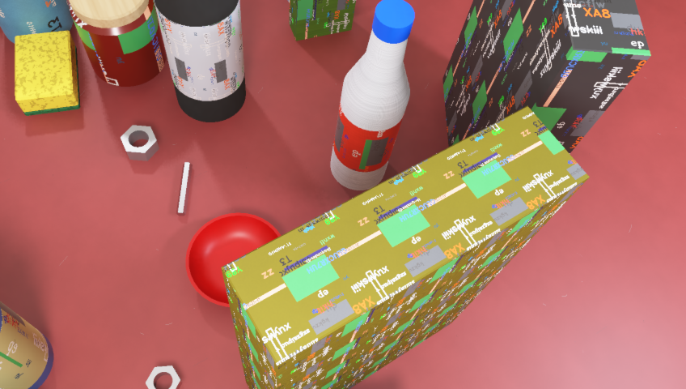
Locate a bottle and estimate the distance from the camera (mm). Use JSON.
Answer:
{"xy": [374, 100], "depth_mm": 519}

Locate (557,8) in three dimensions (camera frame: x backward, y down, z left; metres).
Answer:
(-0.416, -0.126, -0.145)

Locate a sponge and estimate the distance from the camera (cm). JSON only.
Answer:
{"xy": [46, 73], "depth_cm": 64.4}

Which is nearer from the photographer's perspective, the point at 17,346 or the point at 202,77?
the point at 17,346

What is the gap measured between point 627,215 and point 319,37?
0.407 metres

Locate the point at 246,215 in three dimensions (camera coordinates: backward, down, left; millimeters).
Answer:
(-601, 21, 95)

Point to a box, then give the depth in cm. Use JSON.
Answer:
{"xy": [395, 258], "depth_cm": 30.0}

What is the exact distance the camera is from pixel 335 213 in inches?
12.14

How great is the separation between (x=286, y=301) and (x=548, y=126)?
0.907 ft

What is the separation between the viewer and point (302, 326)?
0.921ft

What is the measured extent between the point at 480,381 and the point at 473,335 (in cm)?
4.3

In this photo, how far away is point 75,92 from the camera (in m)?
0.651

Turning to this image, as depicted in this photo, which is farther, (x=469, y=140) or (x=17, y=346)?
(x=17, y=346)

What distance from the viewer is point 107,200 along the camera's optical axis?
0.618 metres

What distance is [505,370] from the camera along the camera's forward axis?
58.0 centimetres

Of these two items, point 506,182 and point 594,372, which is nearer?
point 506,182

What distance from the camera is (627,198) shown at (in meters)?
0.681

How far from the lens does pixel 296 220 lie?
629mm

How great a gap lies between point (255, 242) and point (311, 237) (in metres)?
0.316

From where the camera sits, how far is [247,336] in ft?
1.090
